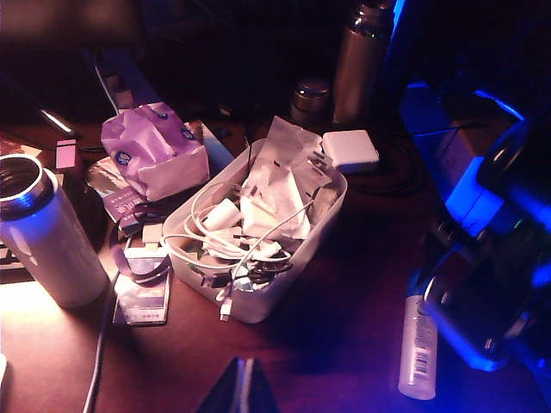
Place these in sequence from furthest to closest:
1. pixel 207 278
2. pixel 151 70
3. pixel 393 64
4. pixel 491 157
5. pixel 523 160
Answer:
1. pixel 393 64
2. pixel 151 70
3. pixel 207 278
4. pixel 491 157
5. pixel 523 160

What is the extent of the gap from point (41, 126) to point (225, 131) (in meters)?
0.31

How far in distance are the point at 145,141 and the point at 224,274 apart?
23.9 cm

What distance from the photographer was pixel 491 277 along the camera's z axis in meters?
0.35

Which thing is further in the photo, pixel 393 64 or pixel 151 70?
pixel 393 64

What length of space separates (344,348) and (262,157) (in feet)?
0.90

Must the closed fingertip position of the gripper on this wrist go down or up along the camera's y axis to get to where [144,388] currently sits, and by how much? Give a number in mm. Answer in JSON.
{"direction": "down", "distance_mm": 158}

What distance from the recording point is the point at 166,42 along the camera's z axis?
0.83 m

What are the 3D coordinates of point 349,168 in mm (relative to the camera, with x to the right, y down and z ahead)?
(110, -64, 638)

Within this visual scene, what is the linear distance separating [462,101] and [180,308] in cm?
64.0

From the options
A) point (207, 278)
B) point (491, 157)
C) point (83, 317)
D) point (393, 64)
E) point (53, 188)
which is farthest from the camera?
point (393, 64)

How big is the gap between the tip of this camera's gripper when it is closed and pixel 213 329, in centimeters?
40.2

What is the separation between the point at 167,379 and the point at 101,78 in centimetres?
46.6

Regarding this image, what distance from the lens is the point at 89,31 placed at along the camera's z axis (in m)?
0.57

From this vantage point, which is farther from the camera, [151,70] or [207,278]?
[151,70]

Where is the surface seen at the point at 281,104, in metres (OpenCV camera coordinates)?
(-0.003, -0.196, 0.742)

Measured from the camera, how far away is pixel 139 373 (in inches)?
17.14

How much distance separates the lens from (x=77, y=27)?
560 millimetres

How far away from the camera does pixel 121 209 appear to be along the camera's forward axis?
0.56 metres

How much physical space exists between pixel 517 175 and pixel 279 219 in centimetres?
26.7

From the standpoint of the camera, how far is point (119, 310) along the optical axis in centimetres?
47.8

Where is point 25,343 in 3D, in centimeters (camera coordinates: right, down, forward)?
(-29.3, 15.5, 44.5)

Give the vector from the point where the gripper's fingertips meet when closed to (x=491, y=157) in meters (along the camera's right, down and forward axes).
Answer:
(0.181, -0.080, 0.229)

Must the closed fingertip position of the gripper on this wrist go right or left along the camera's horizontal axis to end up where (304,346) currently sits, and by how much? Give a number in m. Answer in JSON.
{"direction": "right", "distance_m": 0.035}

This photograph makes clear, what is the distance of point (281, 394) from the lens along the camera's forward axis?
43.4 cm

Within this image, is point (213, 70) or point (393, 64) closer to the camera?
point (213, 70)

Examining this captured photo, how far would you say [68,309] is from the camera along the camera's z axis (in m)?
0.47
